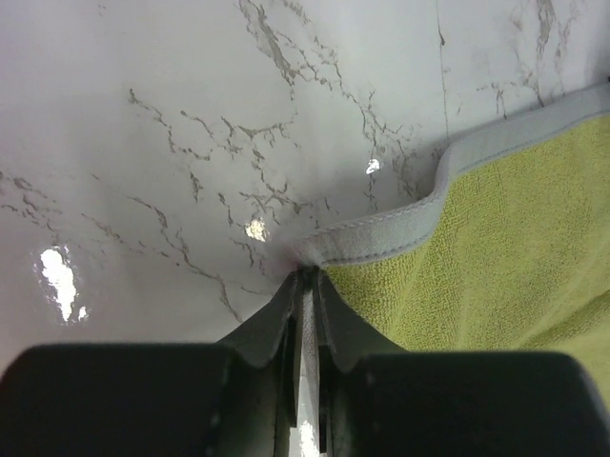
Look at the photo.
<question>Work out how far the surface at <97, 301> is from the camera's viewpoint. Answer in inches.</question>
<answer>4.9</answer>
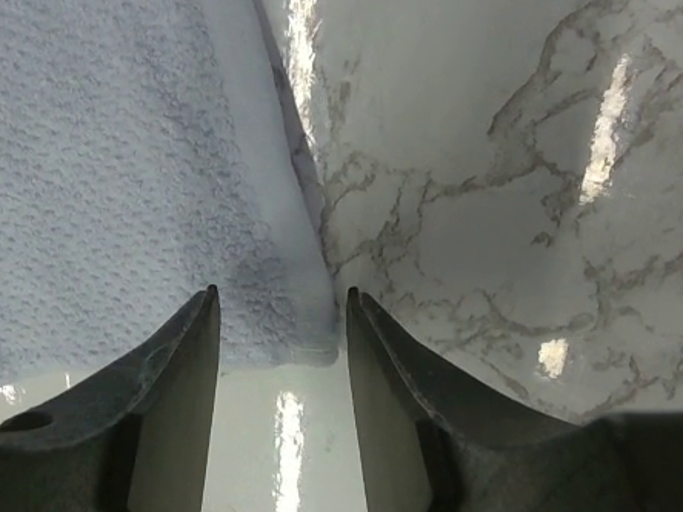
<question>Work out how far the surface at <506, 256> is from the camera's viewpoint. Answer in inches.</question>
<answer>5.5</answer>
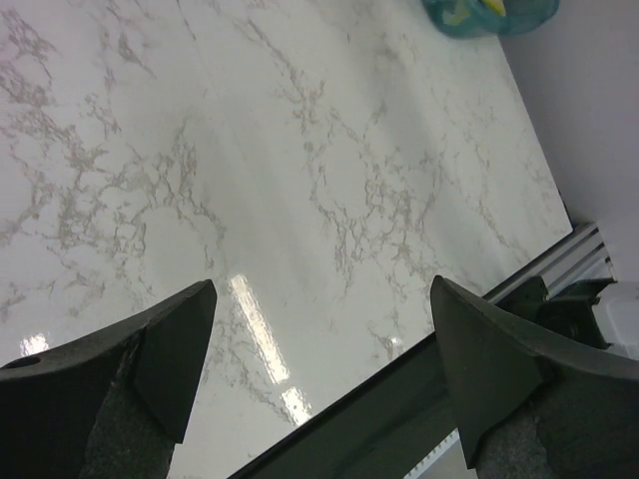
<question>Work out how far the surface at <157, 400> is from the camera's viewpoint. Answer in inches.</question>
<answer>3.9</answer>
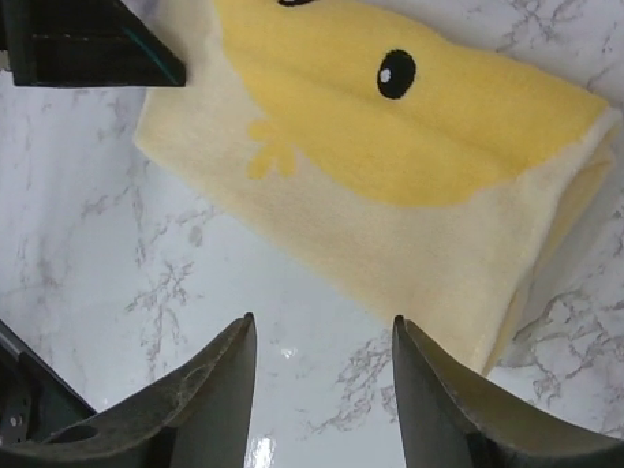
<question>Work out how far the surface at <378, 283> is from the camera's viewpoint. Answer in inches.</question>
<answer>9.3</answer>
